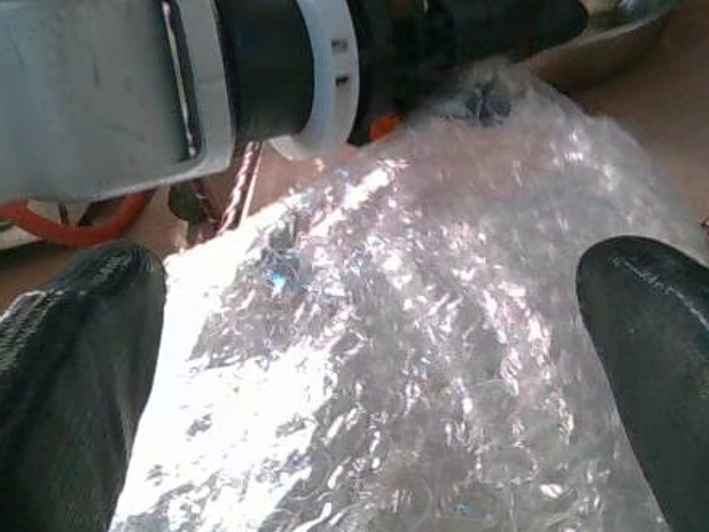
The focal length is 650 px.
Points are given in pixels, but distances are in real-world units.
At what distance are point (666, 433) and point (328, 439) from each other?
0.061 m

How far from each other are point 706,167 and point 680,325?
18.7 cm

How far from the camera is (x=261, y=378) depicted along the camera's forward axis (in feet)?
0.454

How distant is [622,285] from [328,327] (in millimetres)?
70

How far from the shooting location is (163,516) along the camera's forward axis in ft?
0.408

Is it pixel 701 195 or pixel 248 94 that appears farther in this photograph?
pixel 701 195

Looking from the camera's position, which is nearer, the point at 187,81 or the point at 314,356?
the point at 314,356

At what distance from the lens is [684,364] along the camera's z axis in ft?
0.240

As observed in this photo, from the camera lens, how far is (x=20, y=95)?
0.472 ft

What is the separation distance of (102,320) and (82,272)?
11 millimetres

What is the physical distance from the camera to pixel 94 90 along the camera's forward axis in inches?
5.91

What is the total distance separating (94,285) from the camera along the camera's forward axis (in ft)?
0.257

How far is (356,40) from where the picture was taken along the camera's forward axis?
178 mm

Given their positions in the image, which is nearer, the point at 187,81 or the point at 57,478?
the point at 57,478

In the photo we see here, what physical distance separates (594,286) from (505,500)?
3.6cm

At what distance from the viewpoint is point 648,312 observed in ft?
0.265

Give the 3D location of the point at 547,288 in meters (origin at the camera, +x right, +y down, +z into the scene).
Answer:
(0.038, 0.004, 0.127)

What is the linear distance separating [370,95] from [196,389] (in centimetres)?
9.7

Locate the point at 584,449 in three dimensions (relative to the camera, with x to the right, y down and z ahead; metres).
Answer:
(0.037, 0.029, 0.104)

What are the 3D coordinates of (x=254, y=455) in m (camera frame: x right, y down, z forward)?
(-0.019, 0.036, 0.123)

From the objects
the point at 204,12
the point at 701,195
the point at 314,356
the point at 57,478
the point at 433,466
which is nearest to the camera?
the point at 57,478

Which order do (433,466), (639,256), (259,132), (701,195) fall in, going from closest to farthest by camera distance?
(639,256) < (433,466) < (259,132) < (701,195)

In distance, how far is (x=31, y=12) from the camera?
0.458 feet
